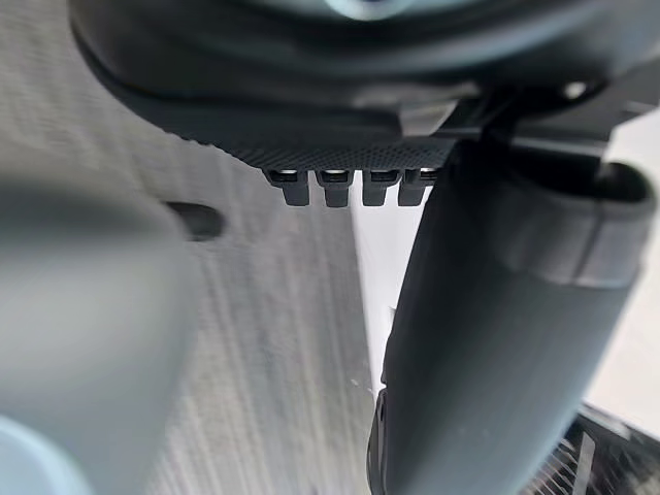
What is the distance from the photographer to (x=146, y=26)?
0.04 metres

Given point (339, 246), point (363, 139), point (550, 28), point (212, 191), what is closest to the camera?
point (550, 28)

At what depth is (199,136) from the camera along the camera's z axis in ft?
0.21

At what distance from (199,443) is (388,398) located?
2.459ft

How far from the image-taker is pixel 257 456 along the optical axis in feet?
2.37

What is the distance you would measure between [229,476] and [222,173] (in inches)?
26.38

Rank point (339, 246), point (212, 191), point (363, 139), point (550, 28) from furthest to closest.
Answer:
point (339, 246), point (212, 191), point (363, 139), point (550, 28)

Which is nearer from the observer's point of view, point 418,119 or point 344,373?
point 418,119

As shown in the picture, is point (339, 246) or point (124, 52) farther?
point (339, 246)

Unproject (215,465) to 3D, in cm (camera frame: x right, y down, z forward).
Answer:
(-28.9, 45.3, 67.2)

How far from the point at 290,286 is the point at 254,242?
12.4cm

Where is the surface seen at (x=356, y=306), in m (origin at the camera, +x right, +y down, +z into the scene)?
(0.027, 0.115, 0.763)

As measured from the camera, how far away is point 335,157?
2.83 inches

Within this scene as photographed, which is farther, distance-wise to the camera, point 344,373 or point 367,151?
point 344,373

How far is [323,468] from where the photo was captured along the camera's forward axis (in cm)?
83.8

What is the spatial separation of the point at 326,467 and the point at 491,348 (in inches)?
38.27

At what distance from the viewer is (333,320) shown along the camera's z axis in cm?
73.9

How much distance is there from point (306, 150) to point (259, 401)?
0.73 m

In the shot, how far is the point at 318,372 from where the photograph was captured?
2.471ft

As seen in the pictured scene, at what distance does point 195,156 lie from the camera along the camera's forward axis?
0.53 meters

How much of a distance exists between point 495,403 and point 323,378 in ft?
2.52

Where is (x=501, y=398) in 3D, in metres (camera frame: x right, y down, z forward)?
(0.026, 0.023, 0.051)

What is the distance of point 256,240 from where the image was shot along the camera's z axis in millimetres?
603
